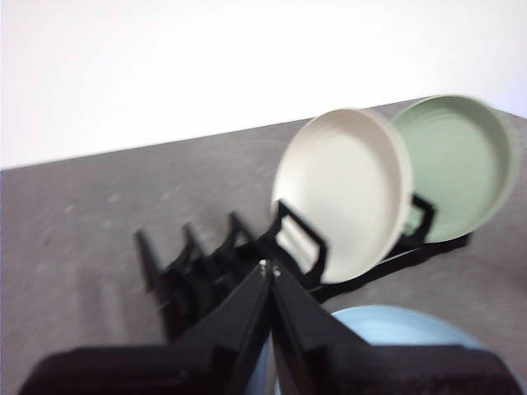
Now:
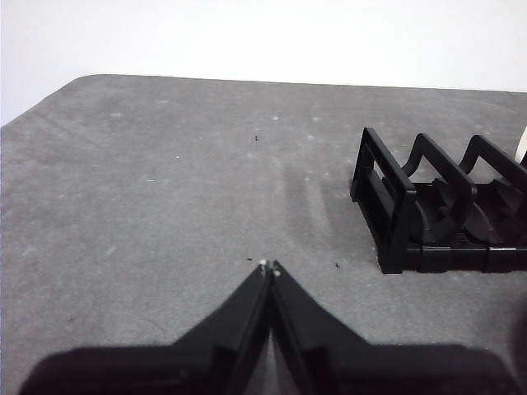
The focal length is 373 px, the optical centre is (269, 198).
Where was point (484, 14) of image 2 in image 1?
[246, 66]
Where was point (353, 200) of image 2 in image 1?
[148, 291]
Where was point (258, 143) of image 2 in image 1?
[49, 248]
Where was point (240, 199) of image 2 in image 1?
[30, 330]
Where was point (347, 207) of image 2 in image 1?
[144, 301]
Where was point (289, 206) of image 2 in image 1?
[83, 320]
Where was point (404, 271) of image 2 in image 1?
hidden
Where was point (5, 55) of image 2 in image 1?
out of view
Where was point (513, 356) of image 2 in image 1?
out of view
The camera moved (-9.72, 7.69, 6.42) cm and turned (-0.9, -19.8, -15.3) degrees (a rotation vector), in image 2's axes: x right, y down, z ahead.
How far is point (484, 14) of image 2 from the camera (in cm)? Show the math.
In image 1: (246, 66)
Lens distortion: small
With the camera's turn undone = (246, 66) rotated by (0.9, 19.8, 15.3) degrees = (416, 68)
Disparity in x = 416 - 484 = -68 px
Pixels from centre = 416 - 269 = 147 px
Depth = (focal length * move right - pixels from centre * move ahead) / disparity = (373 * (-9.72) - 147 * 6.42) / (-68) = (-3625.56 - 943.74) / (-68) = -4569.3 / (-68) = 67.2 cm
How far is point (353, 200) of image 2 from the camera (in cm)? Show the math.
In image 1: (148, 291)
Lens distortion: small
With the camera's turn undone = (148, 291) rotated by (0.9, 19.8, 15.3) degrees = (262, 263)
Disparity in x = 262 - 353 = -91 px
Pixels from centre = 262 - 269 = -7 px
Depth = (focal length * move right - pixels from centre * move ahead) / disparity = (373 * (-9.72) - (-7) * 6.42) / (-91) = (-3625.56 - (-44.94)) / (-91) = -3580.62 / (-91) = 39.3 cm
